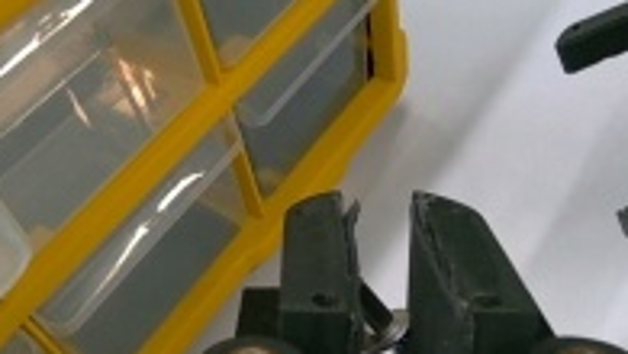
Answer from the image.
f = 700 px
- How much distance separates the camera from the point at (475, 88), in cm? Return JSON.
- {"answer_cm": 44.3}
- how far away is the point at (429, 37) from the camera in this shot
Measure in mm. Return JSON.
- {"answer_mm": 478}
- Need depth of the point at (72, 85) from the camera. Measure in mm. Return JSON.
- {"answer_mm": 238}
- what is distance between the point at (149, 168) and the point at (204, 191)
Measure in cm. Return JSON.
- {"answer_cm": 5.3}
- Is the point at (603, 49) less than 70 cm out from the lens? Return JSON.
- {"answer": true}
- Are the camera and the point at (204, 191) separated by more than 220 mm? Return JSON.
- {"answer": true}
